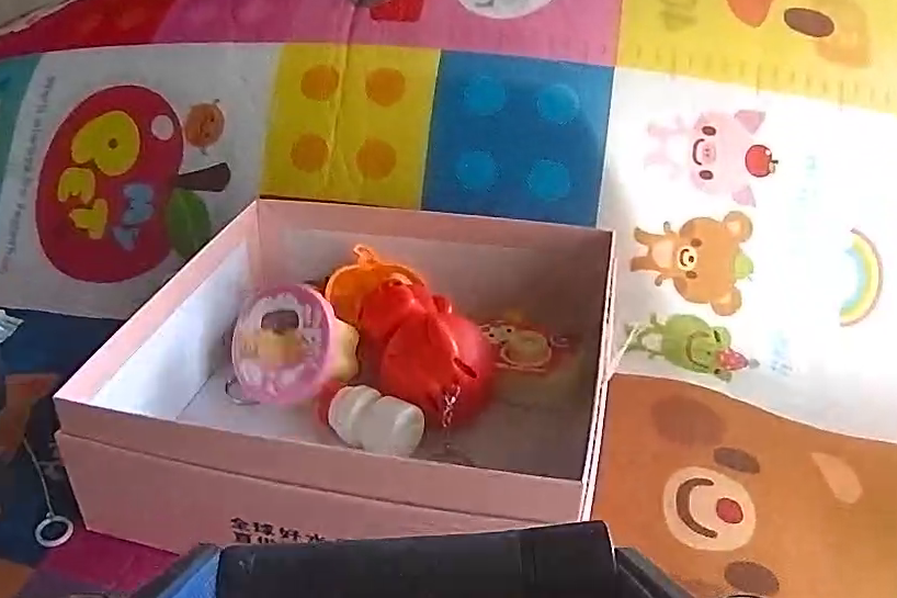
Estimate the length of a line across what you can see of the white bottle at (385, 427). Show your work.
Actual span ≈ 4.1 cm
Edge pixels: (330, 404), (419, 442)
Span in the image = √((419 - 330)² + (442 - 404)²) = 97 px
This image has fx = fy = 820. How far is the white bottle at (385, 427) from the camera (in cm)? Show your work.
Depth = focal length · actual span / span in the image = 820 · 4.1 / 97 = 34.7 cm
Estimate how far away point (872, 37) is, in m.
0.403
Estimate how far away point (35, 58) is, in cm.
52.5
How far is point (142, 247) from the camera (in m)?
0.495
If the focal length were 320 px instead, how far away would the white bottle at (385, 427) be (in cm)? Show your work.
Depth = focal length · actual span / span in the image = 320 · 4.1 / 97 = 13.5 cm
